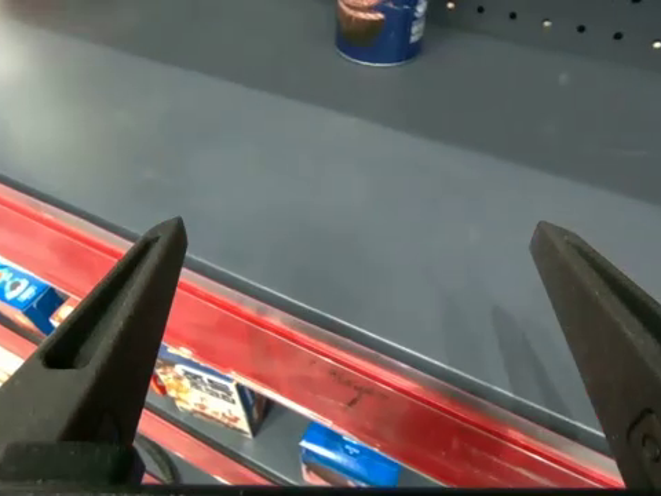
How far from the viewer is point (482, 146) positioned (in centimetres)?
26.6

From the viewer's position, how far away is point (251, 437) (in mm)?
522

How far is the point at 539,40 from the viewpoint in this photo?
345 mm

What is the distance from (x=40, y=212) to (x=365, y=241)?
16.7 cm

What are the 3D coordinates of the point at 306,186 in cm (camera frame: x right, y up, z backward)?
(-1.3, 3.3, -24.5)

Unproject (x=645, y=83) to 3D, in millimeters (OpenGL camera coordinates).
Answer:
(213, 112, -303)

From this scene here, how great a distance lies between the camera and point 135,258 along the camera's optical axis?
4.08 inches

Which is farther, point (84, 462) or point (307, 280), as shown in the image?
point (307, 280)

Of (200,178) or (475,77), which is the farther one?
(475,77)

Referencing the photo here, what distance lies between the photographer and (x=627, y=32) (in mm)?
329

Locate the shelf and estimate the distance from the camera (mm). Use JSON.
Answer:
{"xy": [470, 179], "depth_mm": 250}

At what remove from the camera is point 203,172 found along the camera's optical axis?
0.822ft

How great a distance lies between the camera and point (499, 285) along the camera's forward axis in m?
0.209

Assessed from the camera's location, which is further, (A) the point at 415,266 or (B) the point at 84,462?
(A) the point at 415,266

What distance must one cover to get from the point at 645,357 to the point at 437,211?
0.161 m

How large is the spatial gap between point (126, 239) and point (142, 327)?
147 mm

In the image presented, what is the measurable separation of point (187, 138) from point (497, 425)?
0.727 feet

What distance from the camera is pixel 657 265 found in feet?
0.708
